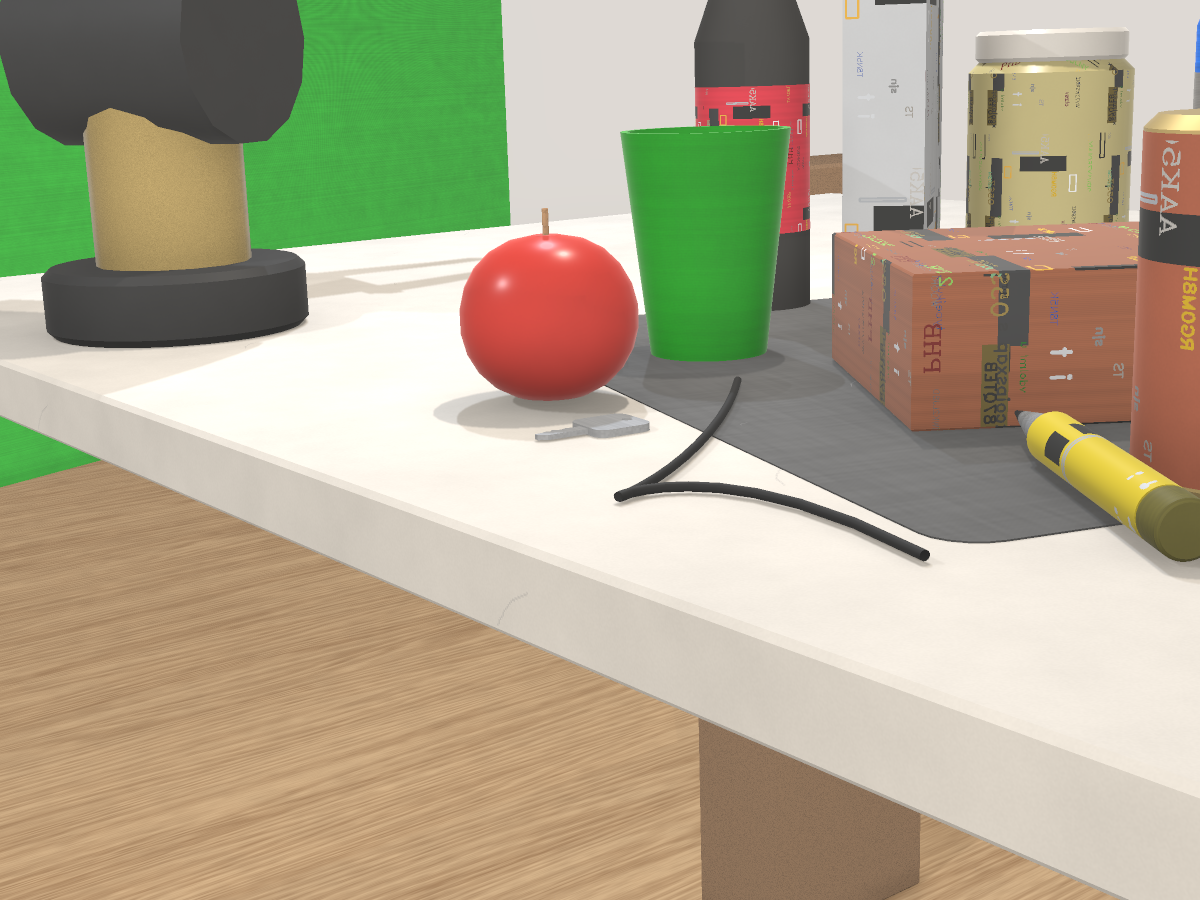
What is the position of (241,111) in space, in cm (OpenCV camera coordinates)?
(-17.8, -16.8, 82.8)

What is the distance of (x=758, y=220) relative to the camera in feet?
2.357

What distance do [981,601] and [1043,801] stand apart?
82 millimetres

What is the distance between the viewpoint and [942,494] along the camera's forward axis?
50.1 cm

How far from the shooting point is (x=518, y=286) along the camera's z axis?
62.3cm

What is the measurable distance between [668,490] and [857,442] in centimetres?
9.1

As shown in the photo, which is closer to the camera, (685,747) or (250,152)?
(685,747)

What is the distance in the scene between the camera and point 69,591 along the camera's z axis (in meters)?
3.579

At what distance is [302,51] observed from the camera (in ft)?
2.860

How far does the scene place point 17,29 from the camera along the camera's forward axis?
82.1cm

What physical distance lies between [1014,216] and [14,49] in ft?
1.634

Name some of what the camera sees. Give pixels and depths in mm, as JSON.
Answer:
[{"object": "marker", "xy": [1117, 482], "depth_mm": 455}, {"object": "jar", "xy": [1049, 127], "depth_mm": 799}]

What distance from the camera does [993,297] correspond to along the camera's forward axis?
1.886 feet

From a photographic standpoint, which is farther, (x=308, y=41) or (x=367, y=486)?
(x=308, y=41)

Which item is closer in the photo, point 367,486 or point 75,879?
point 367,486

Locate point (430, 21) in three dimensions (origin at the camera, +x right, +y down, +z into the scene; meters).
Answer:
(-0.593, -1.499, 5.836)

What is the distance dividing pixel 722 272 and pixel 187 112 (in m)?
0.280

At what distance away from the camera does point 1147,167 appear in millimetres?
482
